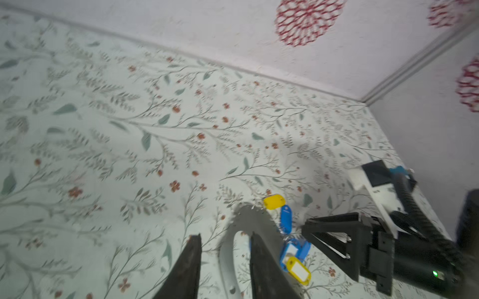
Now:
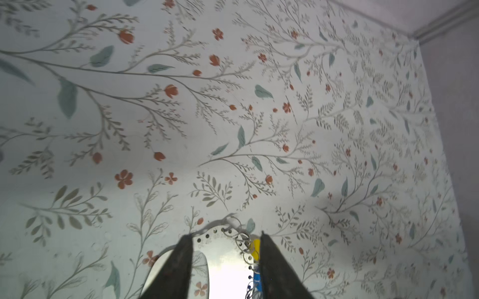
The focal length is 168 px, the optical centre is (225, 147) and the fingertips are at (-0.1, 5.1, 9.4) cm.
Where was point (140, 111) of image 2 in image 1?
[183, 147]
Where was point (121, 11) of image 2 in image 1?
[173, 97]
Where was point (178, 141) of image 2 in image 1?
[206, 164]
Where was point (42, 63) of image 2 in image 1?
[135, 123]
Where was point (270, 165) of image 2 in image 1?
[268, 182]
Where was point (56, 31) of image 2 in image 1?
[142, 108]
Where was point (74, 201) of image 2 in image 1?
[146, 197]
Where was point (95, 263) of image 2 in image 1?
[157, 239]
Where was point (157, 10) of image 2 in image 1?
[192, 96]
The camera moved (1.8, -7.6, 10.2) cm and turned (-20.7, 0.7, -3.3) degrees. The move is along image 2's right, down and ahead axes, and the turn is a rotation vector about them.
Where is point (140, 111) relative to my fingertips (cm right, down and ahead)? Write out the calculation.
Same point in image 1: (183, 147)
Lens distortion: small
Corrected for the turn = (183, 147) rotated by (20.7, -0.7, 3.3) degrees = (180, 81)
Shift in x = 180 - 140 = 40 px
Pixels from centre = 180 - 225 = -45 px
Depth = (focal length * move right - pixels from centre * move ahead) / shift = (168 * 1.8 - (-45) * 10.2) / 40 = (302.4 - (-459)) / 40 = 761.4 / 40 = 19.0 cm
Right of the camera ~ -9.6 cm
Down from the camera ~ -3.9 cm
Offset = (right, down, depth) - fingertips = (-9.6, -3.9, 19.0) - (-0.1, 5.1, 9.4) = (-9.5, -9.0, 9.6) cm
Between the fingers? no
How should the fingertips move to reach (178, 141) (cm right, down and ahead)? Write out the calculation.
Same point in image 1: (206, 164)
Lens distortion: small
Corrected for the turn = (206, 164) rotated by (20.7, -0.7, 3.3) degrees = (204, 101)
Shift in y = 101 - 141 = -40 px
Pixels from centre = 101 - 147 = -46 px
Depth = (focal length * move down - pixels from centre * move ahead) / shift = (168 * (-7.6) - (-46) * 10.2) / (-40) = (-1276.8 - (-469.2)) / (-40) = -807.6 / (-40) = 20.2 cm
Right of the camera = (x - centre x) * depth / focal length = (178 - 225) * 20.2 / 168 = -5.7 cm
Down from the camera = (y - centre y) * depth / focal length = (141 - 147) * 20.2 / 168 = -0.7 cm
Offset = (right, down, depth) - fingertips = (-5.7, -0.7, 20.2) - (-0.1, 5.1, 9.4) = (-5.6, -5.8, 10.8) cm
Between the fingers? no
